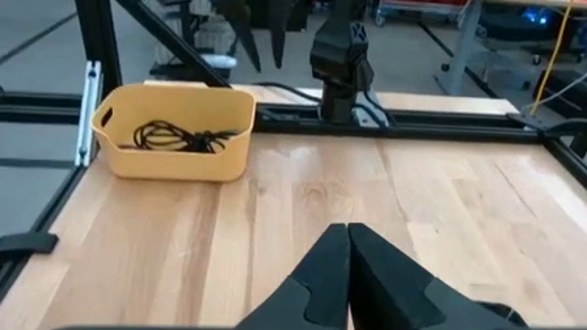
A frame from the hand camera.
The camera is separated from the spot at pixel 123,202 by 513 mm.
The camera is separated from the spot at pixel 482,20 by 2807 mm.
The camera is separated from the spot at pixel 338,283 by 72 mm.
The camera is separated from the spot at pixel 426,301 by 64 mm.
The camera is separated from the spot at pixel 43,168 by 1865 mm.
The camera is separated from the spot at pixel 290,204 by 531 mm.
